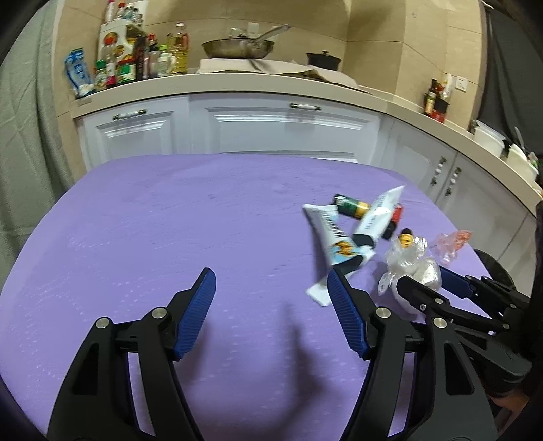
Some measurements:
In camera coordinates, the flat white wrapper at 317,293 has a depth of 18.3 cm.
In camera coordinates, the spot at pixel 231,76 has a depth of 52.3 cm.
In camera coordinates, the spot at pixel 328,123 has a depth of 74.3 cm.
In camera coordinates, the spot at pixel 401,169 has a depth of 76.3 cm.
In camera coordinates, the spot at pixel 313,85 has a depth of 61.2 cm.
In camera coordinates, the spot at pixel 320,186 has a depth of 34.7 cm.
